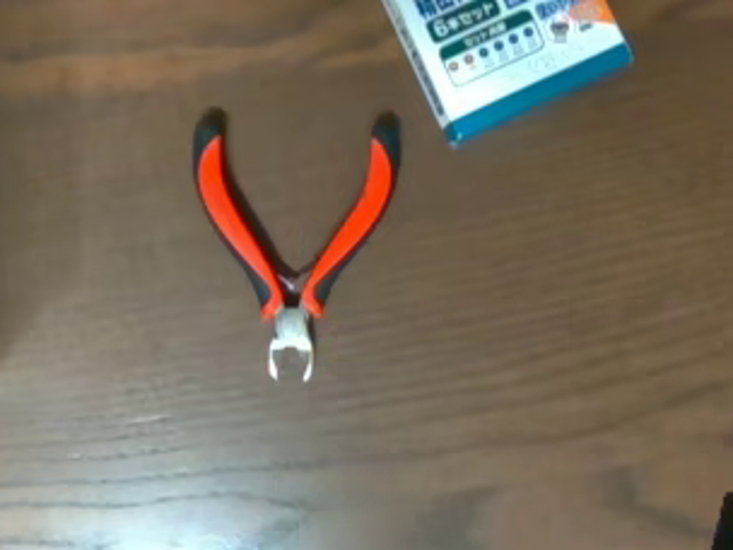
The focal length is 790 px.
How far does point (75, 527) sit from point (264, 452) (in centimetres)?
8.3

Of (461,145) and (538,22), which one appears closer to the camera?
(538,22)

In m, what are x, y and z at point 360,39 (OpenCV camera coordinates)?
(-0.003, -0.097, 0.322)

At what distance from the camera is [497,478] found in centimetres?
32.6

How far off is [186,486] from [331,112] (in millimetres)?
164

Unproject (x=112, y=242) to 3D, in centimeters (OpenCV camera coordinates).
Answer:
(-10.4, -1.3, 31.6)

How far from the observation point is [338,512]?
0.322m

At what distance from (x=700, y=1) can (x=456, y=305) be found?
0.163m

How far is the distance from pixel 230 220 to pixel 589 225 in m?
0.147

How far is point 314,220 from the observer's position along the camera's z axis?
32.1cm

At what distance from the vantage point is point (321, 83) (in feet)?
1.052

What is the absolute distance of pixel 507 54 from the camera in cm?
30.2

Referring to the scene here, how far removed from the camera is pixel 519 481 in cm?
32.6

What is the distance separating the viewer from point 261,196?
0.319 m

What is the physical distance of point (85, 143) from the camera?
1.033 feet

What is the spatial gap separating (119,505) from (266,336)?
0.301 feet

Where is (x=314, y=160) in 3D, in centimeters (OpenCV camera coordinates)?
(-2.2, -4.7, 32.1)

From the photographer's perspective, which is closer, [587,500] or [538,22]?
[538,22]

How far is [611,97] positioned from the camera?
0.328 m

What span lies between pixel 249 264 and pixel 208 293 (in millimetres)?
24
